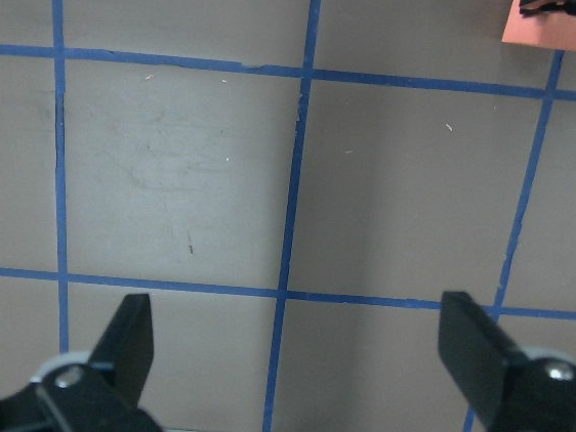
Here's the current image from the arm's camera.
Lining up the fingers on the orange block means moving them 23.0 centimetres to the right and 11.6 centimetres up.
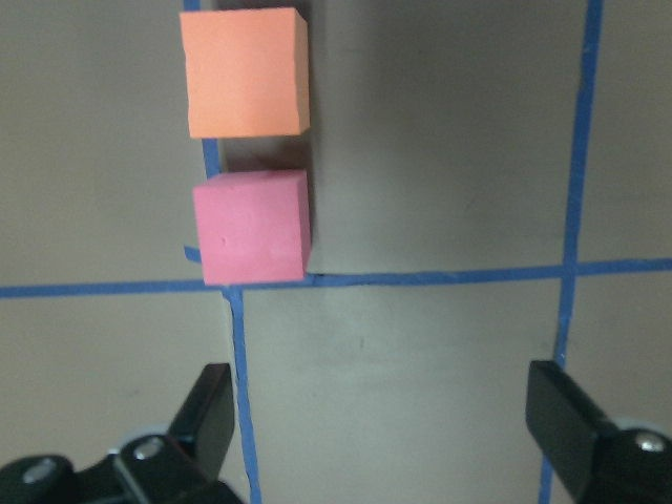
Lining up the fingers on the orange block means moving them 6.4 centimetres to the left and 11.6 centimetres up.
